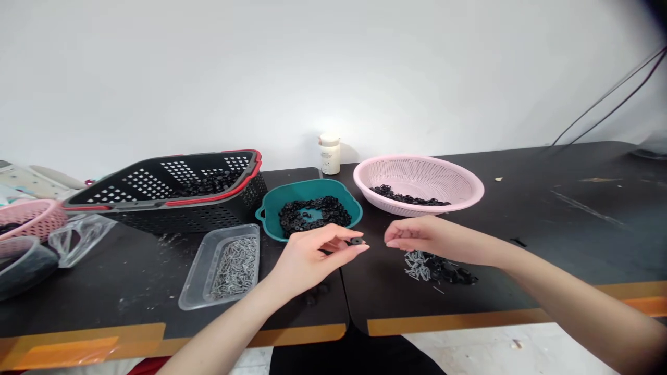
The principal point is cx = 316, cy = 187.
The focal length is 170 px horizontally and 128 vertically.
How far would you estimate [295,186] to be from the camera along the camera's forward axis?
463 millimetres

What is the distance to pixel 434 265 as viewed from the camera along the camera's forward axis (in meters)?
0.310

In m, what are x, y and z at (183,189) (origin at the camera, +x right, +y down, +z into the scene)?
(-0.416, 0.007, 0.518)

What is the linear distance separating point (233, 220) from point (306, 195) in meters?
0.201

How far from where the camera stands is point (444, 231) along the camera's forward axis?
0.663 feet

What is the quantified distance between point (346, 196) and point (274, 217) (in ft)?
0.630

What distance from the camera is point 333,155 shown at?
54.6cm

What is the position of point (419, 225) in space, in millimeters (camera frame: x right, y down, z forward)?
(136, 67, 221)

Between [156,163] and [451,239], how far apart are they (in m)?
0.706

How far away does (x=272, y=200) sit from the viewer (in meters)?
0.428

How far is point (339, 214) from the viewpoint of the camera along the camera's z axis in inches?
16.10

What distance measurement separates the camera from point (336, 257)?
18.9cm

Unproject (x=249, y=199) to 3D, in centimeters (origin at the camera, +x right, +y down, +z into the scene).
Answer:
(-16.1, 3.8, 39.4)

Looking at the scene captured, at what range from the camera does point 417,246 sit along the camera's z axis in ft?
0.732

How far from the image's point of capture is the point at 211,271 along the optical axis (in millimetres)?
324

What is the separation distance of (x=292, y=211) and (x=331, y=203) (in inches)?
4.42
